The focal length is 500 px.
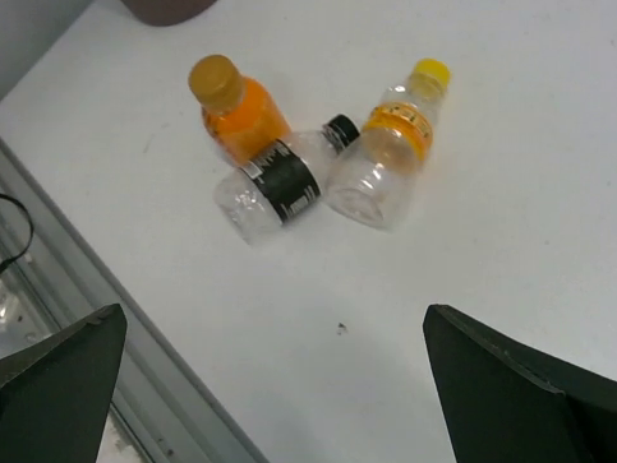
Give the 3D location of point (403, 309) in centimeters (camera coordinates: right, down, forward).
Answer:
(7.3, 6.1, 39.6)

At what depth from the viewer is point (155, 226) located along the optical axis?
1.630ft

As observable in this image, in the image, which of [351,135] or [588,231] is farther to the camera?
[351,135]

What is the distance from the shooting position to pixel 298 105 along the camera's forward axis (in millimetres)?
496

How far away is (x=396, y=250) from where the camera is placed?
41.4 centimetres

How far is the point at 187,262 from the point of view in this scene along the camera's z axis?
0.470 m

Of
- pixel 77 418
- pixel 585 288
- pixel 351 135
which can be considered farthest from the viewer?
pixel 351 135

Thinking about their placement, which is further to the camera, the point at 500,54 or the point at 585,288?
the point at 500,54

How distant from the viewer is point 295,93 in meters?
0.503

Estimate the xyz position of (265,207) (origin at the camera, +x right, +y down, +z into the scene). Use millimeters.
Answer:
(-35, -19, 404)

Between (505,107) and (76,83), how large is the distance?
1.635ft

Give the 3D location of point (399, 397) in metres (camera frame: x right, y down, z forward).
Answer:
(0.067, 0.123, 0.374)

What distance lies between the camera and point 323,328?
40.9cm

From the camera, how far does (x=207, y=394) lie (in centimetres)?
41.9

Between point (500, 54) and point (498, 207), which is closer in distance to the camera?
point (498, 207)

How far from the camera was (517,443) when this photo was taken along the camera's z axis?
94 millimetres

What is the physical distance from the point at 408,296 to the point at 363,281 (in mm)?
38

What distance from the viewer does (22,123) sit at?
620 millimetres

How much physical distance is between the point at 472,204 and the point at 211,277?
0.766 ft

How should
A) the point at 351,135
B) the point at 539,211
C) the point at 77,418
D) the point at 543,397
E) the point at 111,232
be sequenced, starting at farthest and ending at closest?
1. the point at 111,232
2. the point at 351,135
3. the point at 539,211
4. the point at 77,418
5. the point at 543,397

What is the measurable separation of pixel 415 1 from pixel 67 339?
48.9 cm

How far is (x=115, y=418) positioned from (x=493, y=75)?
17.65 inches

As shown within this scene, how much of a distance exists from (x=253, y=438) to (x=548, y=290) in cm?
25.0
